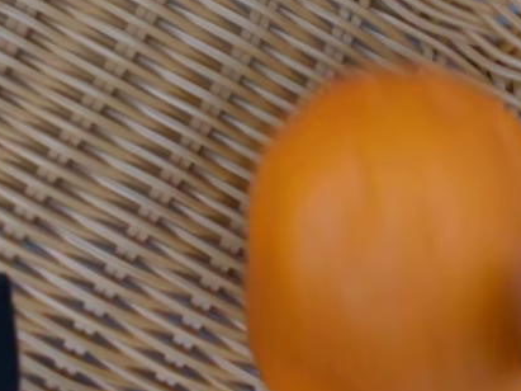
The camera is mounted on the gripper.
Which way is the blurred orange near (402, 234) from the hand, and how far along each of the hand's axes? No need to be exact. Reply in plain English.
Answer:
2 cm right, 0 cm up and 2 cm forward in the hand's frame.
